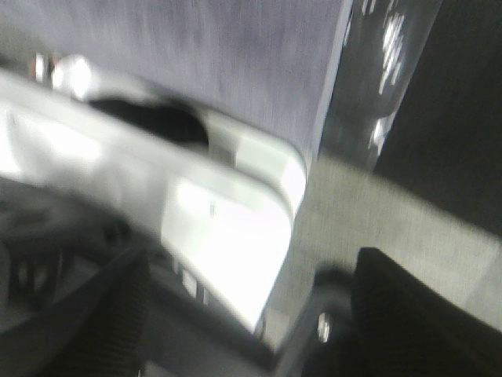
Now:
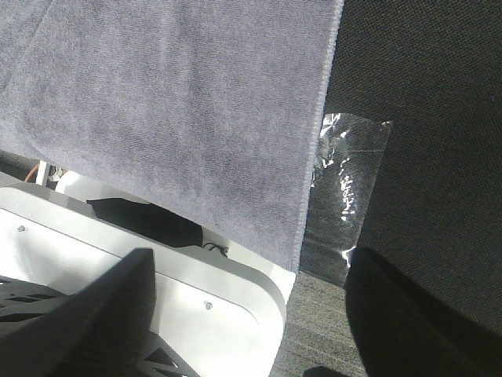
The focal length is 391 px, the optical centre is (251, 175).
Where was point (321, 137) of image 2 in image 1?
out of view
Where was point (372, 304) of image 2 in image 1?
on the gripper
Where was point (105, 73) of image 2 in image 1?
out of view
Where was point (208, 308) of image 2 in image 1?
[216, 209]
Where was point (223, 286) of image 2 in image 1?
[232, 187]
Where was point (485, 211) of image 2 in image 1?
out of view
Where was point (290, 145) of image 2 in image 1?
out of view
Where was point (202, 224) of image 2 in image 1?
[209, 91]
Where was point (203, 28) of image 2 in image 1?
out of view
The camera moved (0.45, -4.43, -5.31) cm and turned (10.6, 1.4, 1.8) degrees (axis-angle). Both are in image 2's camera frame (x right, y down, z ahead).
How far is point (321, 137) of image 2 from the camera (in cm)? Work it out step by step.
Match in image 1: out of view, so can't triangulate
Depth ≈ 28.0 cm
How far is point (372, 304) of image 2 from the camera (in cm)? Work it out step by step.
Match in image 1: it moves with the camera, so can't triangulate
Depth ≈ 10.0 cm
